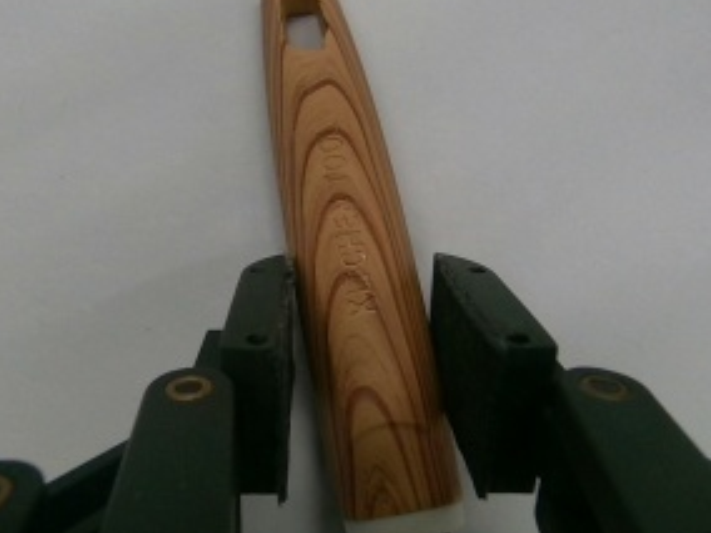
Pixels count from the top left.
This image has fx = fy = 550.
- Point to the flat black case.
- I don't see a flat black case.
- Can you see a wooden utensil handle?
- Yep
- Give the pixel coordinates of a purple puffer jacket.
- No purple puffer jacket in view, so I can't say.
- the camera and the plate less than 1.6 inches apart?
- I can't find the plate in this picture.
